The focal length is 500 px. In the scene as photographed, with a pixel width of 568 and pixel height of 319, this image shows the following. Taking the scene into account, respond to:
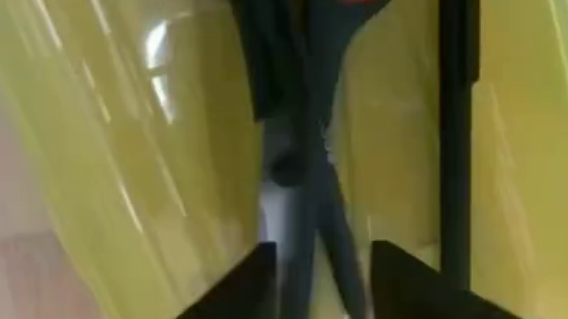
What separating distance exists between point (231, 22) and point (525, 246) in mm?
129

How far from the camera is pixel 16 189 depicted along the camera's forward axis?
160mm

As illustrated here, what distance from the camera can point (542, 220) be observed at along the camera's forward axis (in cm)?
17.7

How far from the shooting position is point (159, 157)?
6.36 inches

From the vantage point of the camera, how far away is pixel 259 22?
146 mm

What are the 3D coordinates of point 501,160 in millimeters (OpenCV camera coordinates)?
(75, 0, 172)

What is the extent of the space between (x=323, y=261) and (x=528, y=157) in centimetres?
8.0

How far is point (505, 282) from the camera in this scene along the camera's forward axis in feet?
0.59

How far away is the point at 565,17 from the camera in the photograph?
0.552 feet

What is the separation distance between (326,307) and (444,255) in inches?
1.76

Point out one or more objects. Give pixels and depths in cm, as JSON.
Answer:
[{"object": "black pen", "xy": [458, 109], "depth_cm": 15.9}]

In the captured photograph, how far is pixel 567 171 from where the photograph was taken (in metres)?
0.17

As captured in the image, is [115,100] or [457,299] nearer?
[457,299]

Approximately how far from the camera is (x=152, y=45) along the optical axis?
156 mm

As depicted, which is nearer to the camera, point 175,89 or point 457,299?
point 457,299

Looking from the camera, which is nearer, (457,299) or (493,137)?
(457,299)

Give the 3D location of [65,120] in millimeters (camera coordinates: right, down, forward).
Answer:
(-69, -12, 158)

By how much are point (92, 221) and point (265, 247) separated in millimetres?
85
